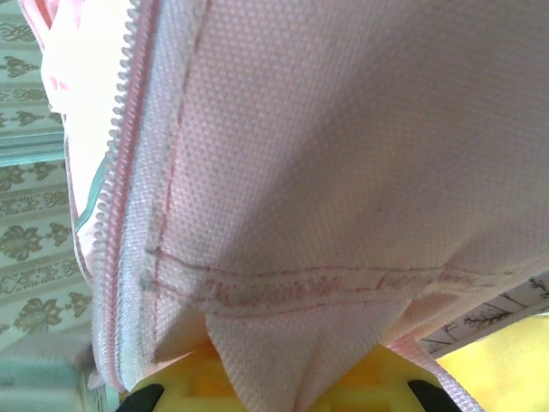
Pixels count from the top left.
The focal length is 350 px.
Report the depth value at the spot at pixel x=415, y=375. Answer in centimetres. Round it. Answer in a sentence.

The spot at pixel x=415, y=375 appears at a camera distance of 6cm.

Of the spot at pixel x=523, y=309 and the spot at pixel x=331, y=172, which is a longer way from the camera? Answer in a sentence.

Of the spot at pixel x=523, y=309 and the spot at pixel x=331, y=172, the more distant from the viewpoint is the spot at pixel x=523, y=309.

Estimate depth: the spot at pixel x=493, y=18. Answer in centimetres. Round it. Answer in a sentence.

In camera coordinates, the spot at pixel x=493, y=18 has a depth of 5cm.

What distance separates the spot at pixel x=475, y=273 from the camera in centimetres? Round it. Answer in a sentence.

The distance between the camera and the spot at pixel x=475, y=273 comes out to 7cm.

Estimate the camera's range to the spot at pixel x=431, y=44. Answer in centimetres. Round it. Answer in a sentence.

Measured from the camera, the spot at pixel x=431, y=44 is 5cm away.

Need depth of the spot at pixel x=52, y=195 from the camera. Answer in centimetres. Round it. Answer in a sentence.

From the viewpoint of this photo, the spot at pixel x=52, y=195 is 71cm away.

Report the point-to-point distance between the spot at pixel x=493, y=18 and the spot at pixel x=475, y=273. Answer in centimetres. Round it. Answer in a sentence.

The estimated distance from the spot at pixel x=475, y=273 to the spot at pixel x=493, y=18 is 5cm.

